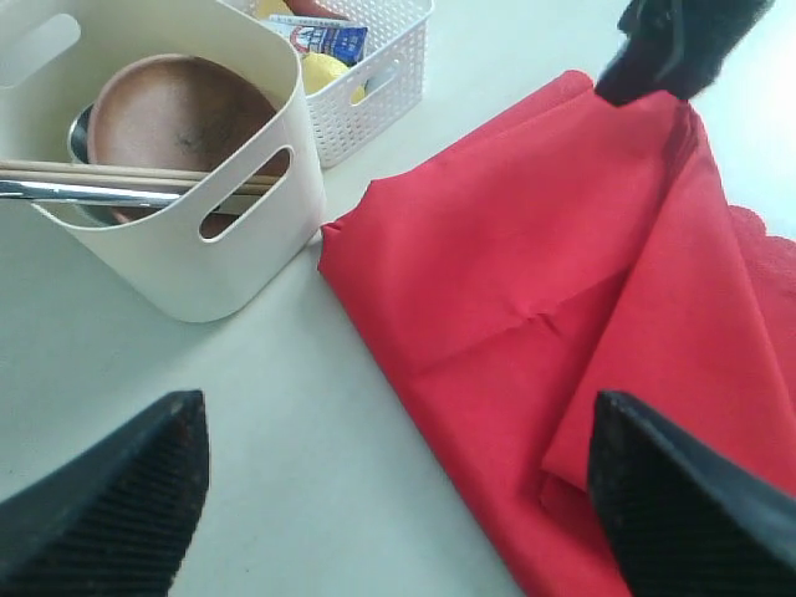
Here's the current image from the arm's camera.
Operator: Looking down the gripper's axis, how far ahead of the tips is the silver knife located at (x=75, y=192)? Use a full sentence.
Robot: Along the tool axis, the silver knife located at (x=75, y=192) sits beyond the tool tip by 0.237 meters.
Operator: What lateral correction lines the TCP up with the silver knife located at (x=75, y=192)? Use a full sentence.
Robot: The side offset from the fingertips to the silver knife located at (x=75, y=192) works out to 0.180 meters to the left.
